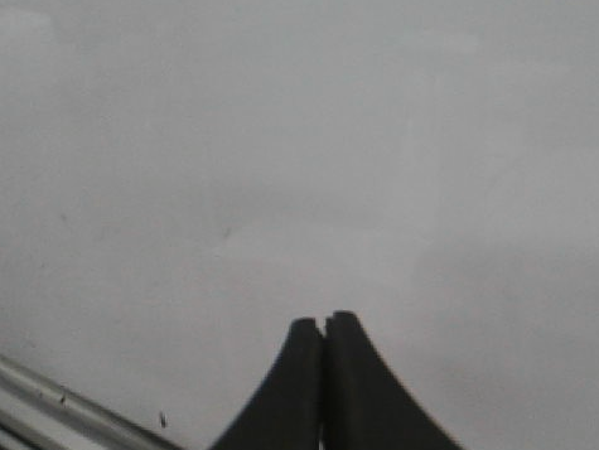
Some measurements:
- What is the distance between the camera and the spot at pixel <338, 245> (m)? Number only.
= 0.215
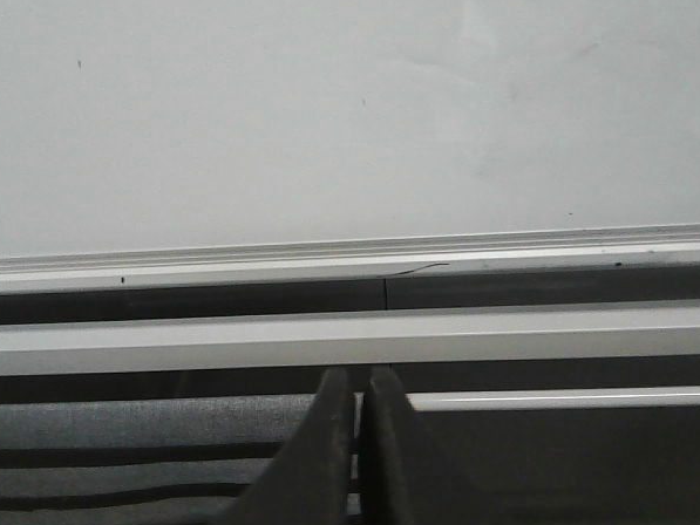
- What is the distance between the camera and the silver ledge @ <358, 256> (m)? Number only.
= 0.259
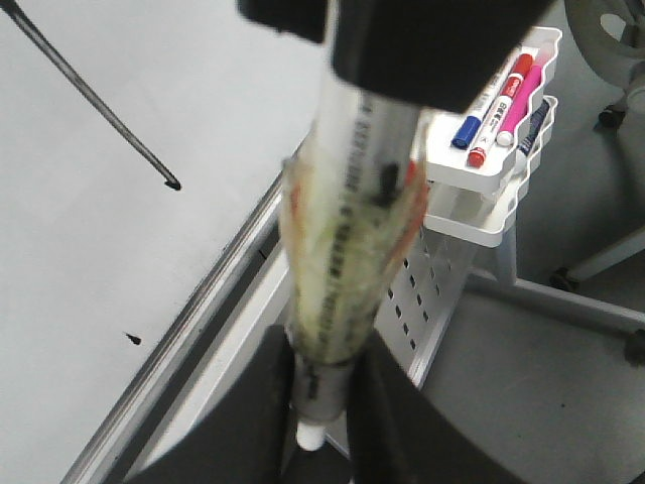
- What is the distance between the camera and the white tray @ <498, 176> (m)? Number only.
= 0.423
